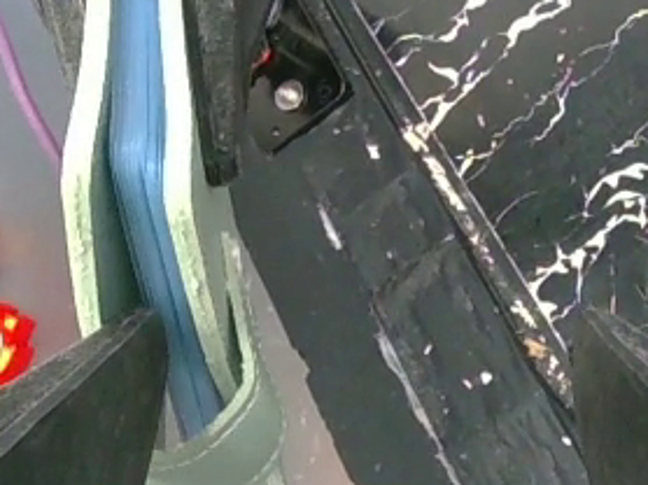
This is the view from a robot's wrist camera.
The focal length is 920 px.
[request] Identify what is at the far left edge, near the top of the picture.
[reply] A thin purple cord or strip
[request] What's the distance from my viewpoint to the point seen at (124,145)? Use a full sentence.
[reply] The z-distance from the camera to the point seen at (124,145) is 4.9 inches.
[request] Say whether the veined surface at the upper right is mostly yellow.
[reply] No, it's mostly black.
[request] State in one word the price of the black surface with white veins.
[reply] Unknown
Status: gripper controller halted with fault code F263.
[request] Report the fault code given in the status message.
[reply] The fault code is F263.
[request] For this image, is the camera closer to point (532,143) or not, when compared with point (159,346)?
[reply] no
